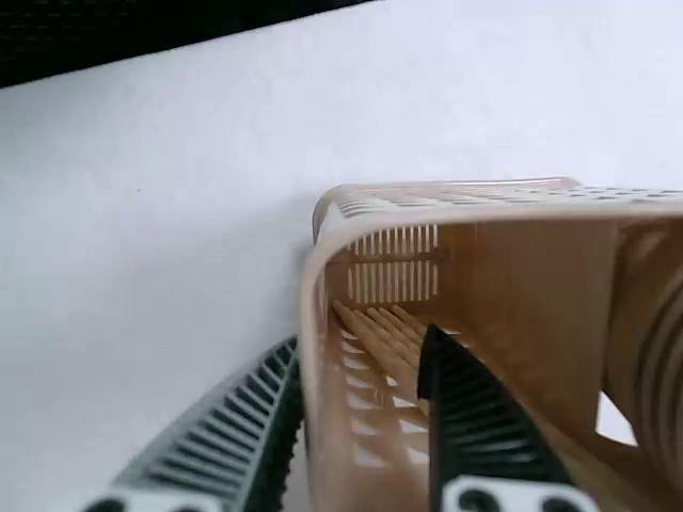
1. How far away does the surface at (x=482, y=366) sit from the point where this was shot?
About 11.7 cm.
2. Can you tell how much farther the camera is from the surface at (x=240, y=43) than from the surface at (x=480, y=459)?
About 17.6 cm.
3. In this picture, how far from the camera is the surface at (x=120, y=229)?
About 24.1 cm.
